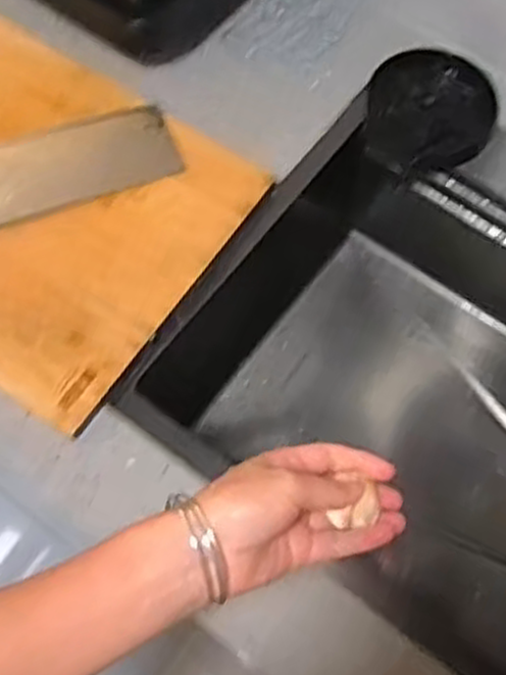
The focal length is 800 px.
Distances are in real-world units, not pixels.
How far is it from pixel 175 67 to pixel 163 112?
0.219ft

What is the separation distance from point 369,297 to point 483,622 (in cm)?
34.8

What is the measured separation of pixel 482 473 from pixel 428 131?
366 millimetres

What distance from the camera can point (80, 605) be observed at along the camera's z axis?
415 millimetres

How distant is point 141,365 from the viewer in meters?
0.66

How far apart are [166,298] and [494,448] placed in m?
0.41

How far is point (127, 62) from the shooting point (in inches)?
29.94

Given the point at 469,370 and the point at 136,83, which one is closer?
the point at 136,83

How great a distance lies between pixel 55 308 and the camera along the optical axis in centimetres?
66.0

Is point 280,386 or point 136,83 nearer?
point 136,83

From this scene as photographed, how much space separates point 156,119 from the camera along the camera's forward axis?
73.3cm

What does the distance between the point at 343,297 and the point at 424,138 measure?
0.739 feet

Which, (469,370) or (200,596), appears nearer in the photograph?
(200,596)

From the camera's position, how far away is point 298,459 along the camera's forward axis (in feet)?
1.63

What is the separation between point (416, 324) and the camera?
35.54 inches

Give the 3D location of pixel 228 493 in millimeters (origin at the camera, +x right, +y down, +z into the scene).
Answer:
(-13, 83, 443)

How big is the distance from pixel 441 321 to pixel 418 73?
28.6 cm

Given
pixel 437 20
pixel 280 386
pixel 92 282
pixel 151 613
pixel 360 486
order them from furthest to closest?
pixel 280 386 > pixel 437 20 > pixel 92 282 > pixel 360 486 > pixel 151 613

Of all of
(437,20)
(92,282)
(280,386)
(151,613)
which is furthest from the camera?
(280,386)

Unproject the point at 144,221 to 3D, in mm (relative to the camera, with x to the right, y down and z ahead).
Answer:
(-93, -102, 691)

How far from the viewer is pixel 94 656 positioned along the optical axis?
1.371 ft

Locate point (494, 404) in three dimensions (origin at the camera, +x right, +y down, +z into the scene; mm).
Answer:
(265, 72, 877)

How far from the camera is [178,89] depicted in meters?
0.76
